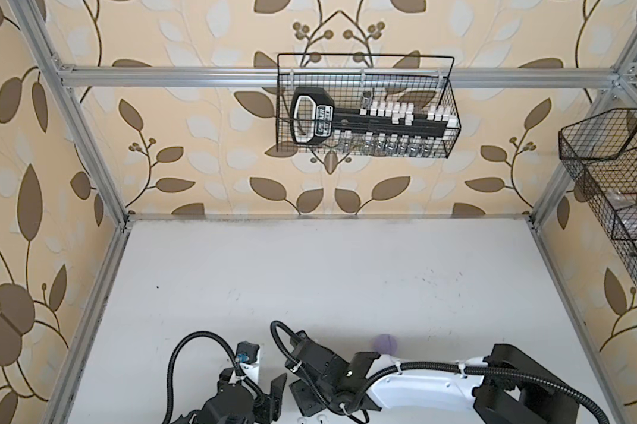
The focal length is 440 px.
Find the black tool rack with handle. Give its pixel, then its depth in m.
(315, 117), 0.847 m
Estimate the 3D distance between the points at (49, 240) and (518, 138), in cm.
110.9
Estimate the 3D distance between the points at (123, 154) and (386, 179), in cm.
68.2
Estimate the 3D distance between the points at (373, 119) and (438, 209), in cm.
48.1
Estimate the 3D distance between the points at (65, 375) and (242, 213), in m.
0.600
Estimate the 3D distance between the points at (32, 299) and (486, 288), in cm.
101.3
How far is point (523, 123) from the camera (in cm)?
103.5
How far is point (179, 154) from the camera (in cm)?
110.7
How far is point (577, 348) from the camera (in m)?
0.977
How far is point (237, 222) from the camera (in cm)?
122.3
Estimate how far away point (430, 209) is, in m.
1.239
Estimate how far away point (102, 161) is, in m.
1.123
